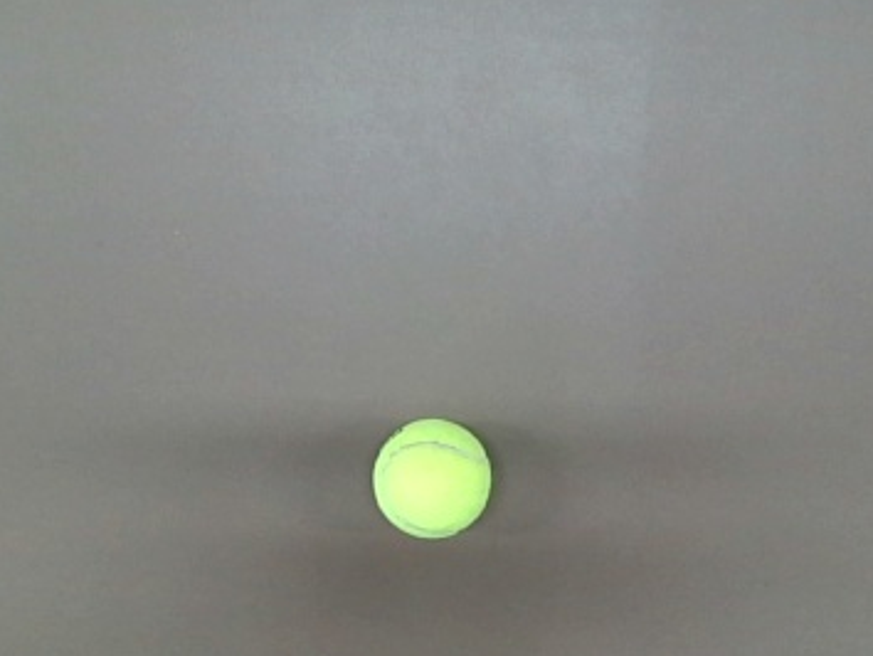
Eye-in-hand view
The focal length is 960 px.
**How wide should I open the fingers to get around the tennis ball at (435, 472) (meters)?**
Around 0.062 meters

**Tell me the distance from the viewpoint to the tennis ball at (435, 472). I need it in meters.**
Around 0.494 meters

